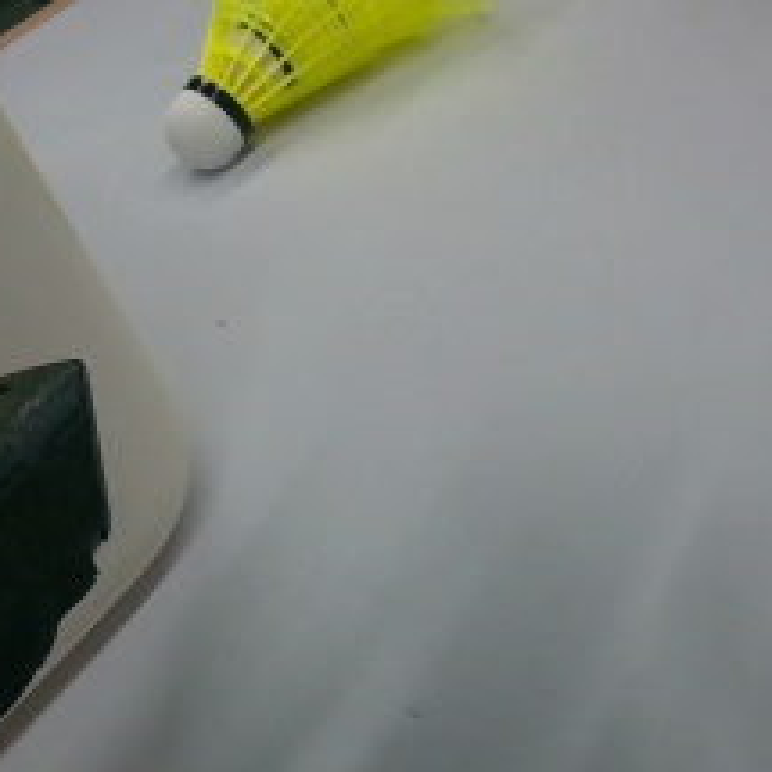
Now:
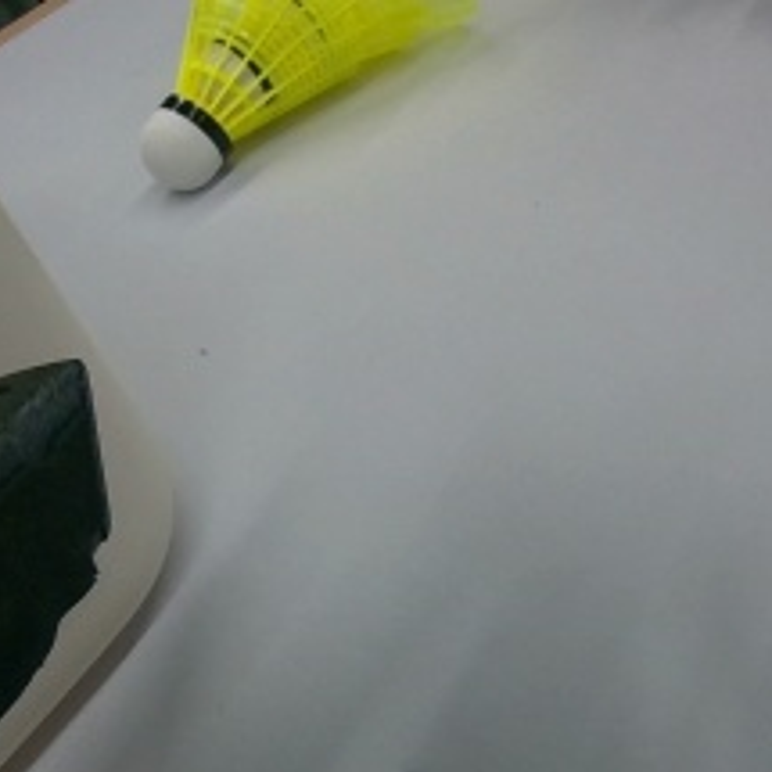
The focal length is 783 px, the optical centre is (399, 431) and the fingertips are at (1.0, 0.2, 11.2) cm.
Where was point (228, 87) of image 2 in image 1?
[250, 70]
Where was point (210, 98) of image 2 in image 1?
[232, 81]
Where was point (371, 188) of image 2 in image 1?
[387, 169]
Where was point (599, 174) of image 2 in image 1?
[608, 161]
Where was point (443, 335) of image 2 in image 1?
[453, 313]
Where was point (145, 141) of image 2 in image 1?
[170, 122]
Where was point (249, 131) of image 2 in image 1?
[270, 113]
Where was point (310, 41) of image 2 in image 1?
[330, 26]
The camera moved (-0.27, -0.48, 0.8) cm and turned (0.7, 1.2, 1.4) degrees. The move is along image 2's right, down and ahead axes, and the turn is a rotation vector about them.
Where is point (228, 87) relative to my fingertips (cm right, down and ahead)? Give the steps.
Same point in image 1: (250, 70)
Lens distortion: small
Without the rotation = (250, 70) rotated by (-0.7, -1.2, -1.4) degrees = (225, 84)
Shift in x = 225 - 228 = -3 px, too small to triangulate
Estimated depth ≈ 25.2 cm
Right of the camera = (x - centre x) × depth / focal length = (228 - 399) × 25.2 / 783 = -5.5 cm
Down from the camera = (y - centre y) × depth / focal length = (87 - 431) × 25.2 / 783 = -11.1 cm
From the fingertips = (right, down, depth) - fingertips = (-5.5, -11.1, 25.2) - (1.0, 0.2, 11.2) = (-6.5, -11.3, 14.0) cm
Is that point where the fingertips would close? no
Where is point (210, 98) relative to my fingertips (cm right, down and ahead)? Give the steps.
Same point in image 1: (232, 81)
Lens distortion: small
Without the rotation = (232, 81) rotated by (-0.7, -1.2, -1.4) degrees = (207, 95)
Shift in x = 207 - 210 = -3 px, too small to triangulate
Estimated depth ≈ 25.1 cm
Right of the camera = (x - centre x) × depth / focal length = (210 - 399) × 25.1 / 783 = -6.1 cm
Down from the camera = (y - centre y) × depth / focal length = (98 - 431) × 25.1 / 783 = -10.7 cm
From the fingertips = (right, down, depth) - fingertips = (-6.1, -10.7, 25.1) - (1.0, 0.2, 11.2) = (-7.1, -10.9, 13.9) cm
Is that point where the fingertips would close? no
